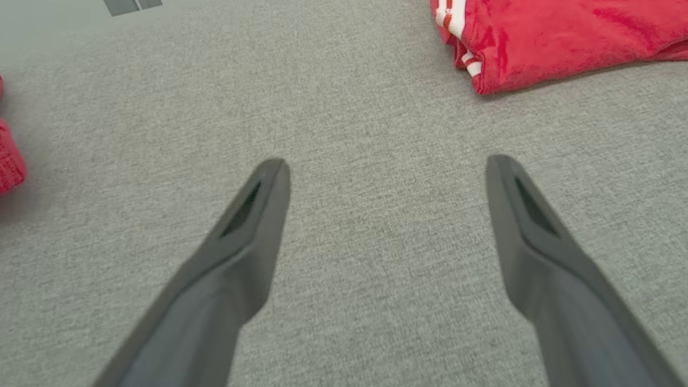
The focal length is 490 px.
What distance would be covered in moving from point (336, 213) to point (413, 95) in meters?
0.083

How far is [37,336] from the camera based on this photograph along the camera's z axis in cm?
19.4

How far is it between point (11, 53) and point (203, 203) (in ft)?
0.918

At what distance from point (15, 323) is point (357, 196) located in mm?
142

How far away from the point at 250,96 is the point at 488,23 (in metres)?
0.135

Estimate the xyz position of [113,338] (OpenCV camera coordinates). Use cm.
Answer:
(-8.4, 5.2, 18.9)

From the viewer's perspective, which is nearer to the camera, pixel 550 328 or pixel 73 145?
pixel 550 328

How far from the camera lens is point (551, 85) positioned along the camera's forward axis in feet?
0.792

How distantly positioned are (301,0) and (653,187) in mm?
273

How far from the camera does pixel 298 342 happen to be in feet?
0.586

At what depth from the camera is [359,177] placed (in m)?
0.220

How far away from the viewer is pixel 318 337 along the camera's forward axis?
0.179 m

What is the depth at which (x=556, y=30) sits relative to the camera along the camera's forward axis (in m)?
0.239

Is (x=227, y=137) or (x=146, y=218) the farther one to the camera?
(x=227, y=137)

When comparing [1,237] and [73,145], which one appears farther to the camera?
[73,145]

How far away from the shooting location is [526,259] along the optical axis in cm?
8.2

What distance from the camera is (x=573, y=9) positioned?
24.5 centimetres

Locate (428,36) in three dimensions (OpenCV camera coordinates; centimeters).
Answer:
(5.2, -9.6, 29.1)

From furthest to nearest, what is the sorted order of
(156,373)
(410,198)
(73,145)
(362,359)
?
(73,145) → (410,198) → (362,359) → (156,373)

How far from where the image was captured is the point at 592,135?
21.6 centimetres

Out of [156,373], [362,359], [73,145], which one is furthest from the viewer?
[73,145]

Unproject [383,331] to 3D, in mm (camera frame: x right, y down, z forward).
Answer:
(14, 47, 176)

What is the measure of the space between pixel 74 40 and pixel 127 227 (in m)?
0.240
